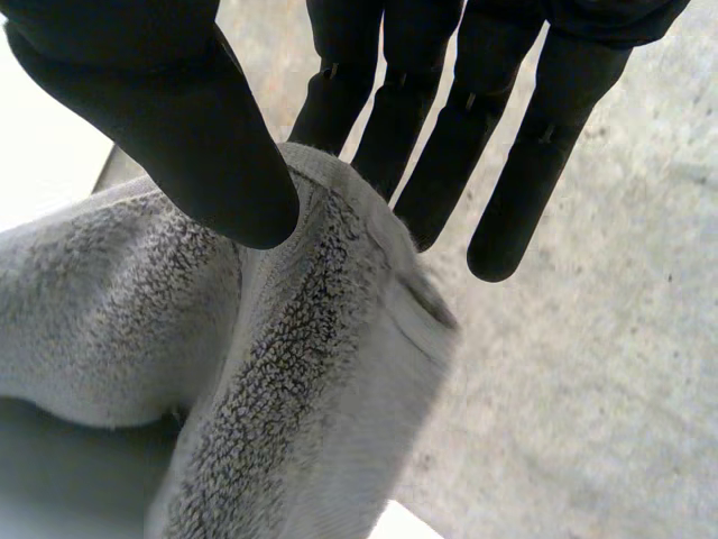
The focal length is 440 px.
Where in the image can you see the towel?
[281, 426]

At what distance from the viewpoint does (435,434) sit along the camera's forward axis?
61.7 cm

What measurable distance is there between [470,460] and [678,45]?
595 mm

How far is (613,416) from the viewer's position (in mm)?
541

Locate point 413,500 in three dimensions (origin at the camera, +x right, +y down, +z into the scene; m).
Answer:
(0.082, 0.331, 0.620)

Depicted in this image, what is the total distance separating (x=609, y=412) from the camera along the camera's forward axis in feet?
1.78

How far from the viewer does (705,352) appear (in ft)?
1.68

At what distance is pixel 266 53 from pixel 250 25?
0.07 m

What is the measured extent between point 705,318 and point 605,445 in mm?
192

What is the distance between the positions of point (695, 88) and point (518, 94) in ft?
0.67

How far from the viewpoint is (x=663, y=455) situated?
1.706 ft

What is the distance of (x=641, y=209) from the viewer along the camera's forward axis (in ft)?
1.79

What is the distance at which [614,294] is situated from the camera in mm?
551

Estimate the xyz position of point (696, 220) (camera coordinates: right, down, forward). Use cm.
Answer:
(41.0, -5.4, 52.6)

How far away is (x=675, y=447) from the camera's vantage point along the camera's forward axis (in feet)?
1.69
